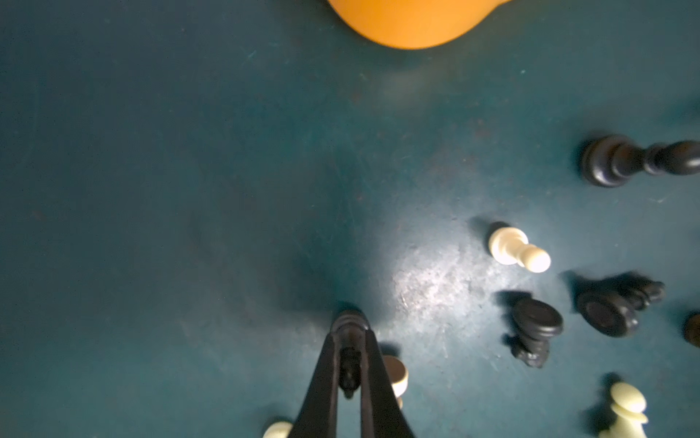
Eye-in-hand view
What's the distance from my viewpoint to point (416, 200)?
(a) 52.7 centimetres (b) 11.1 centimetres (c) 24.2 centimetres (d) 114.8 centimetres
b
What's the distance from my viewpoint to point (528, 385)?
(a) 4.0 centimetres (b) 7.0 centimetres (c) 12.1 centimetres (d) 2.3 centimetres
c
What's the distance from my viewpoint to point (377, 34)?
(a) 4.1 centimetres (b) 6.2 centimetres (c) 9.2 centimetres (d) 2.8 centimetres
c
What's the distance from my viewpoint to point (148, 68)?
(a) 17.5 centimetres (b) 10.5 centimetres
b
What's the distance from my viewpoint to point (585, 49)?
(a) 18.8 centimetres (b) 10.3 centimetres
b
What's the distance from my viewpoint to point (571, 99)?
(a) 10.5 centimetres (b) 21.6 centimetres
a
